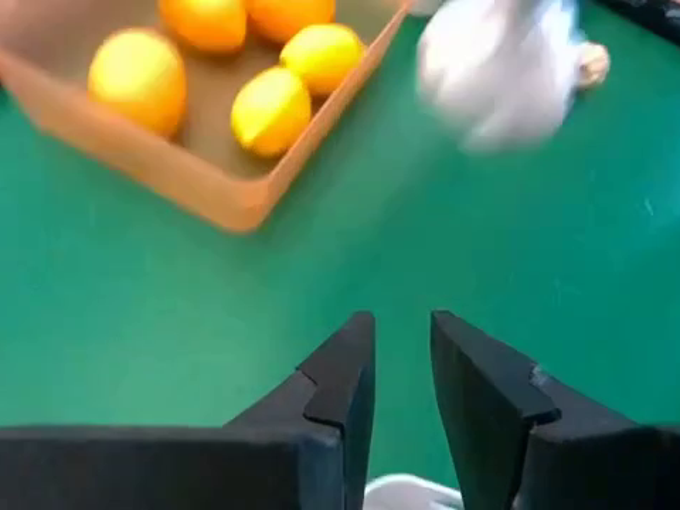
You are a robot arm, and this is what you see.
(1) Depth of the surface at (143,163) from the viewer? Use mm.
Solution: Approx. 279 millimetres.
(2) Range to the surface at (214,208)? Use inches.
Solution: Approx. 11.1 inches.
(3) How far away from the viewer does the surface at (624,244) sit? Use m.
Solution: Approx. 0.378 metres.
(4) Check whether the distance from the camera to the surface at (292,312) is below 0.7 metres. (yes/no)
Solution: Yes.
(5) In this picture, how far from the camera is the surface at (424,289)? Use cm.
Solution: Approx. 31.5 centimetres.
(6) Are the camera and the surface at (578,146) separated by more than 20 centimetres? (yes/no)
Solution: Yes.
